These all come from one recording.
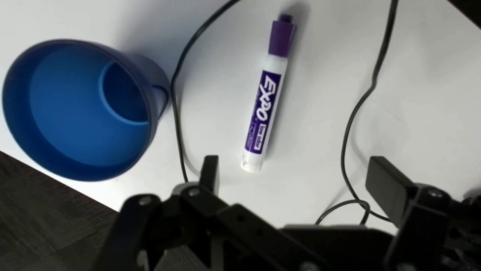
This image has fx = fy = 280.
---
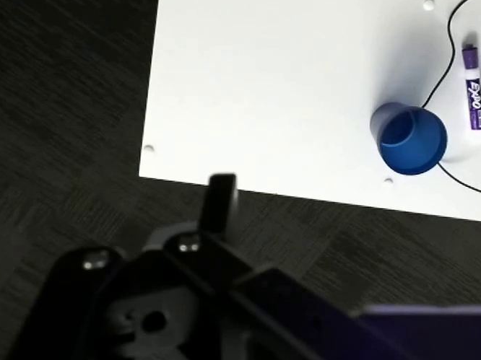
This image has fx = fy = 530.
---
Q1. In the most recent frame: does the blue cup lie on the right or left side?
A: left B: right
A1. B: right

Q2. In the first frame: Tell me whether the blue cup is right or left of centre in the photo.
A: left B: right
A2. A: left

